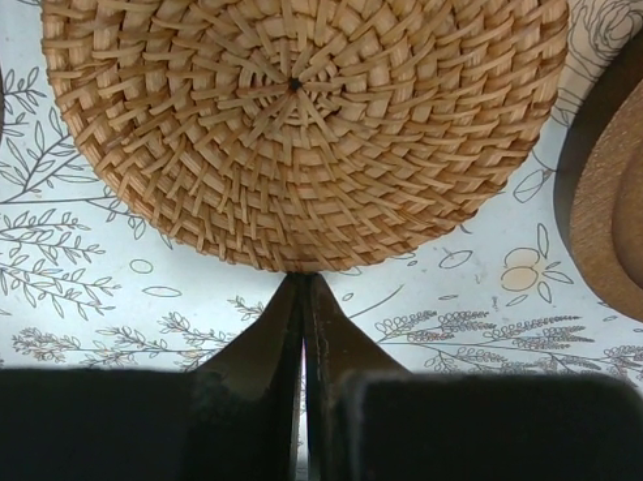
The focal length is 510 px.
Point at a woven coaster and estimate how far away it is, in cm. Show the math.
Location: (304, 84)
Edges: (52, 86), (556, 86)
Span in the image = 556 - 52 = 504 px
Real span ≈ 10.5 cm
Distance from the camera = focal length * real span / span in the image = 510 * 10.5 / 504 = 10.6 cm
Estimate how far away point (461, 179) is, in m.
0.121
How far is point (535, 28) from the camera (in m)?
0.098
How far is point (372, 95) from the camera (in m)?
0.107
